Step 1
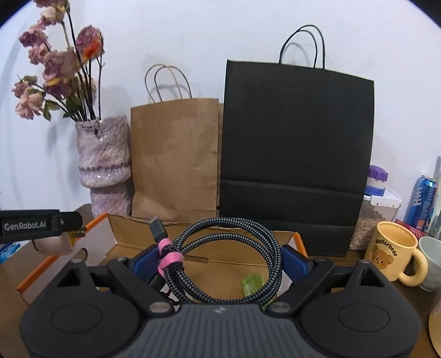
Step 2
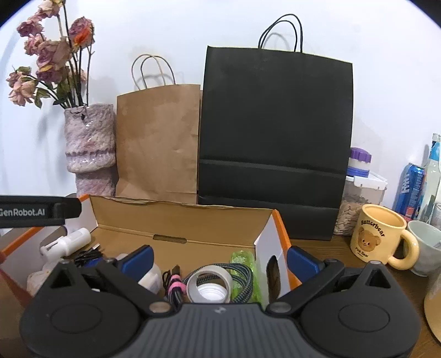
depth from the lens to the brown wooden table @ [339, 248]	12 inches.
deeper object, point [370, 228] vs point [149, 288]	Point [370, 228].
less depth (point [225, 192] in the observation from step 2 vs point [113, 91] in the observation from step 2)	Point [225, 192] in the observation from step 2.
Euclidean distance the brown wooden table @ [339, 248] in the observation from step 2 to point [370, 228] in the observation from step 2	3 inches.
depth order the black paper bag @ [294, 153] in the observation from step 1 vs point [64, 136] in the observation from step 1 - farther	Point [64, 136] in the observation from step 1.
